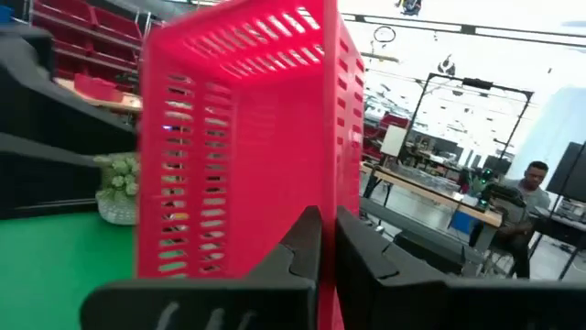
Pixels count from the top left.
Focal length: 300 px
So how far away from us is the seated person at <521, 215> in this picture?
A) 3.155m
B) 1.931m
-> B)
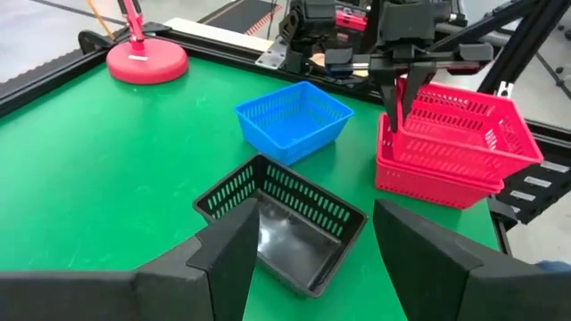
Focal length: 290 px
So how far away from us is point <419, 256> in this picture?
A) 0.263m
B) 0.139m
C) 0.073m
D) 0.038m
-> C)
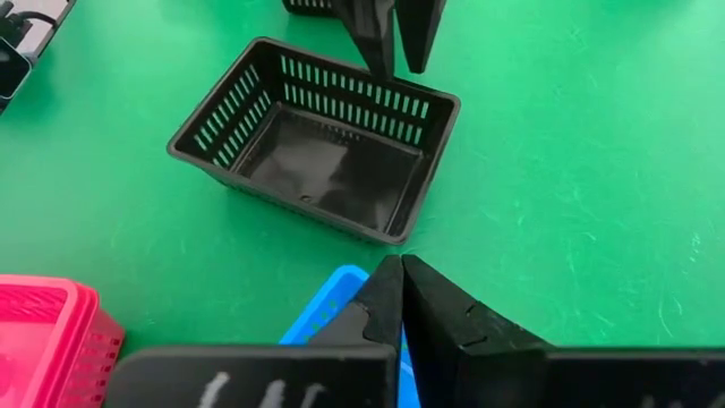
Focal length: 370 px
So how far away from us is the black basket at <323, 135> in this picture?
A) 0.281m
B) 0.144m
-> A)
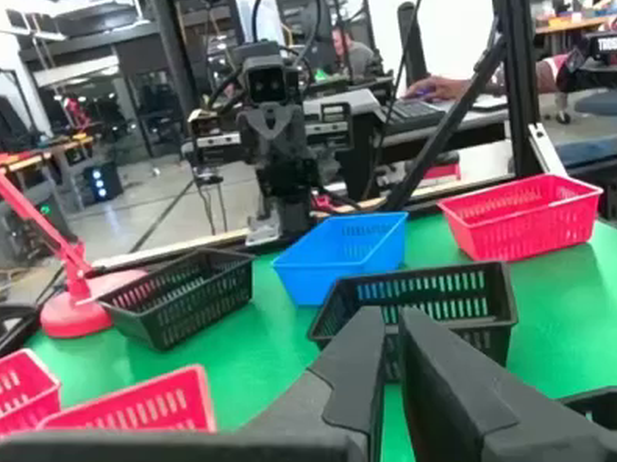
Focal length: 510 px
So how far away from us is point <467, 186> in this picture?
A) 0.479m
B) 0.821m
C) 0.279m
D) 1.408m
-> B)
